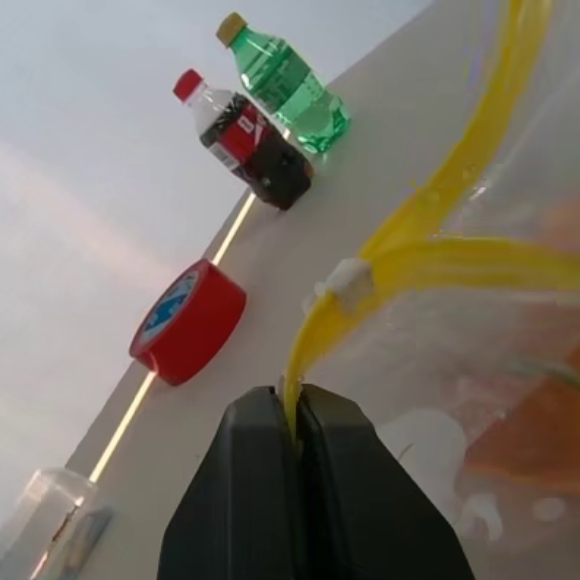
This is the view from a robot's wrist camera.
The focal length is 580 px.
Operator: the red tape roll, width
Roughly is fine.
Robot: 10 centimetres.
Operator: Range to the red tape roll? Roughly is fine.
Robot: 48 centimetres.
